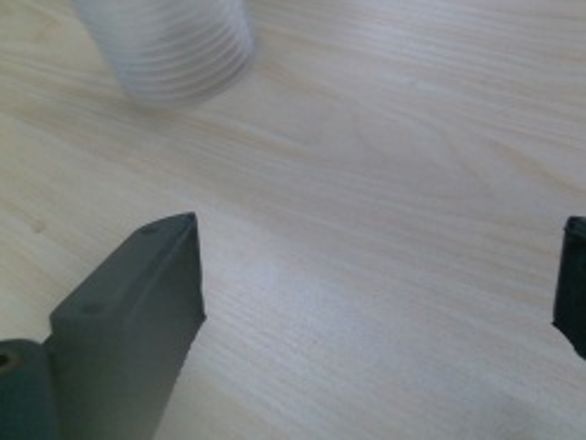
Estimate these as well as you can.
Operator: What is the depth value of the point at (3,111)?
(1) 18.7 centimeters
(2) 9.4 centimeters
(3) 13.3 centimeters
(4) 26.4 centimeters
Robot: (4)
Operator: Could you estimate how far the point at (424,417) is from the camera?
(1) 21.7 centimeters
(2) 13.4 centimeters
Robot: (2)
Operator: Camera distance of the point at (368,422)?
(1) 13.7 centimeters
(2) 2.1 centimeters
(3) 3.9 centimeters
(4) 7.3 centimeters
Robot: (1)
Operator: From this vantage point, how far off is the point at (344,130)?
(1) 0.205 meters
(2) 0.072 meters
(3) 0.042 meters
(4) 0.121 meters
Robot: (1)
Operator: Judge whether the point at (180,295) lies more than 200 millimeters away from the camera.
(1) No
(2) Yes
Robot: (1)
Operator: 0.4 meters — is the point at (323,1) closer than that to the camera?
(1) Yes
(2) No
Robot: (1)
